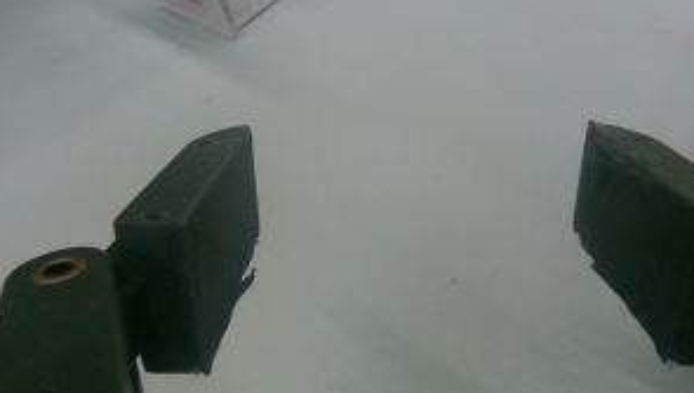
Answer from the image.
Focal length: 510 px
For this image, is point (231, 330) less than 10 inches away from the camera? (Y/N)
Y.

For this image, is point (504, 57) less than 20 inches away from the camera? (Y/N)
Y.

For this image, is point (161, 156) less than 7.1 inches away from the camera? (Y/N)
N.

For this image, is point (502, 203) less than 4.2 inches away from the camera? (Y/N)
N.

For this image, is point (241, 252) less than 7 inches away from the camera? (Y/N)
Y.

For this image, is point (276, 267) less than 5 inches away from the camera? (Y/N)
N.

